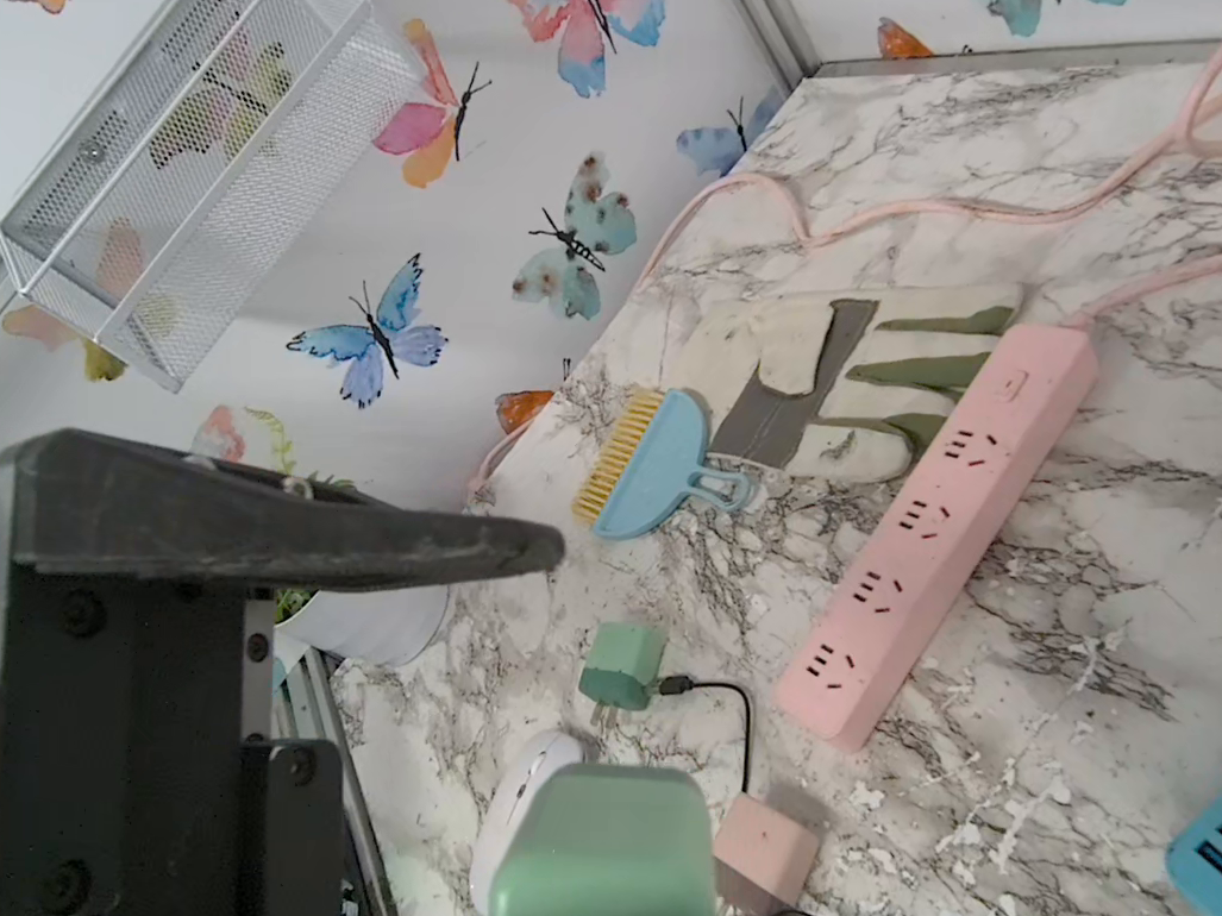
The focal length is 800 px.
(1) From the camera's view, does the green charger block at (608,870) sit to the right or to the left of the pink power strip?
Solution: Left.
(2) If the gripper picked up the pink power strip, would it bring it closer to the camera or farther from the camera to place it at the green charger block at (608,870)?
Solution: Closer.
